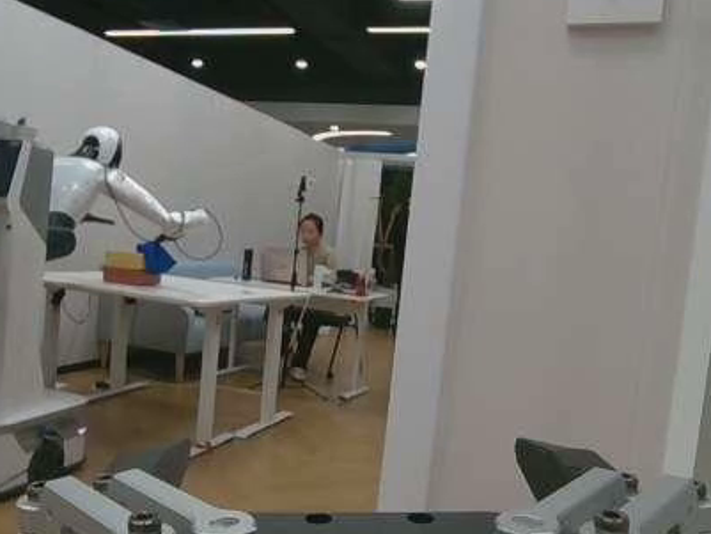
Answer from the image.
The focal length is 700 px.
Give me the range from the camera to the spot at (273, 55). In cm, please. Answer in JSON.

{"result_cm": 669.7}

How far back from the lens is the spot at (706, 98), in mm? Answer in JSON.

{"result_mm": 669}

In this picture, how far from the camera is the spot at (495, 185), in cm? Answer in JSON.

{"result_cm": 72.3}

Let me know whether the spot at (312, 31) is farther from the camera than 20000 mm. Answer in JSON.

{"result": false}

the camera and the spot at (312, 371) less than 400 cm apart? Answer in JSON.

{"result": false}

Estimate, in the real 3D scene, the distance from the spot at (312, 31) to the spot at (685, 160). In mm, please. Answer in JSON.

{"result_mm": 6537}

